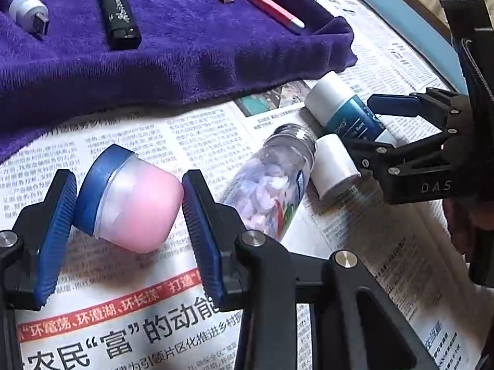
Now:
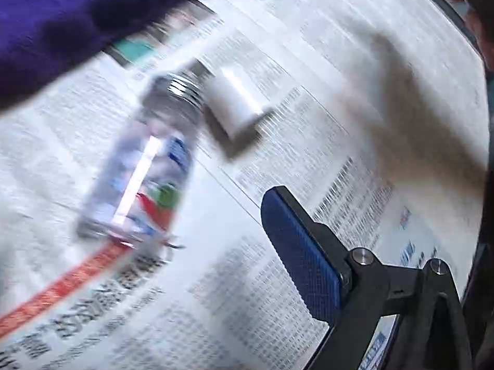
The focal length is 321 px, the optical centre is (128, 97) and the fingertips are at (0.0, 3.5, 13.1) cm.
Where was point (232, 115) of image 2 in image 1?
[325, 176]
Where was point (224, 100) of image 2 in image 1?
[321, 161]
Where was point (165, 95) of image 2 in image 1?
[295, 140]
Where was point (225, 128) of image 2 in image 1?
[316, 186]
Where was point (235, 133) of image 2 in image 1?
[325, 193]
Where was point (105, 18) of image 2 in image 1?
[241, 69]
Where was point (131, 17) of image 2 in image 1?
[259, 77]
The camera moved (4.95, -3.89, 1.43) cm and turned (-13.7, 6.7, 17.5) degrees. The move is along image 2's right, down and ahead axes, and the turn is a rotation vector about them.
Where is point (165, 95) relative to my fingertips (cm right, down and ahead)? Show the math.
Same point in image 1: (295, 140)
Lens distortion: too large to triangulate
Depth ≈ 14.6 cm
Right of the camera = (x − centre x) × depth / focal length = (165 − 128) × 14.6 / 321 = 1.7 cm
Down from the camera = (y − centre y) × depth / focal length = (95 − 97) × 14.6 / 321 = -0.1 cm
From the fingertips = (right, down, depth) − fingertips = (1.7, -0.1, 14.6) − (0.0, 3.5, 13.1) = (1.7, -3.6, 1.5) cm
Between the fingers? no
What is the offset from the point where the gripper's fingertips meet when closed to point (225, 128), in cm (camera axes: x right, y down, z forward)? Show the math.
Same point in image 1: (316, 186)
Lens distortion: significant, but it mostly cancels in the depth
With the camera's turn undone = (316, 186) rotated by (13.7, -6.7, -17.5) degrees = (272, 55)
Shift in y = 55 − 128 = -73 px
Pixels from centre = 55 − 97 = -42 px
Depth = (focal length × move down − pixels from centre × move ahead) / shift = (321 × (-3.89) − (-42) × 1.43) / (-73) = (-1248.69 − (-60.06)) / (-73) = -1188.63 / (-73) = 16.3 cm
Right of the camera ≈ 5.1 cm
Down from the camera ≈ 1.6 cm
From the fingertips = (right, down, depth) − fingertips = (5.1, 1.6, 16.3) − (0.0, 3.5, 13.1) = (5.1, -1.9, 3.2) cm
Between the fingers? no
